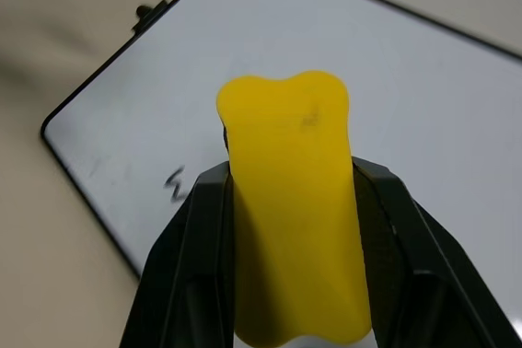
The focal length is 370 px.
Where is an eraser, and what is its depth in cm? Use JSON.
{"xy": [294, 205], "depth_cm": 8.8}
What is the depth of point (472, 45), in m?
0.190
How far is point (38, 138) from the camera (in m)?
0.212
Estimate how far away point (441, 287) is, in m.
0.061
